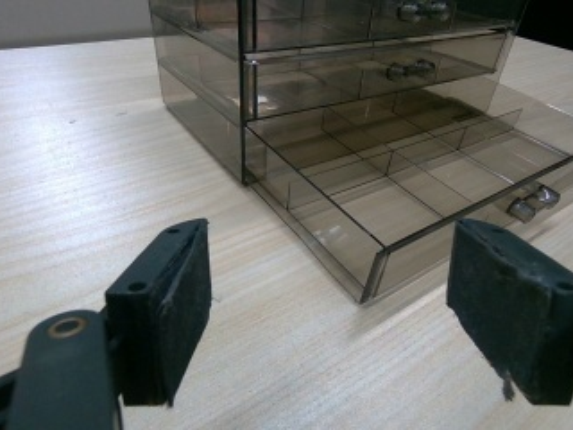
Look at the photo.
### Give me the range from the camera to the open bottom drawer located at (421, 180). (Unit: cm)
24.0 cm.

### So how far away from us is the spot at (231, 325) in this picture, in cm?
15.2 cm.

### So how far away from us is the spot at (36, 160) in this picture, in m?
0.234 m.

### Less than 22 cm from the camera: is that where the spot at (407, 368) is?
Yes.

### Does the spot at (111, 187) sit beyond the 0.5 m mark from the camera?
No.

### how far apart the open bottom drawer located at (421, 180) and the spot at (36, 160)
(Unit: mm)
233 mm.

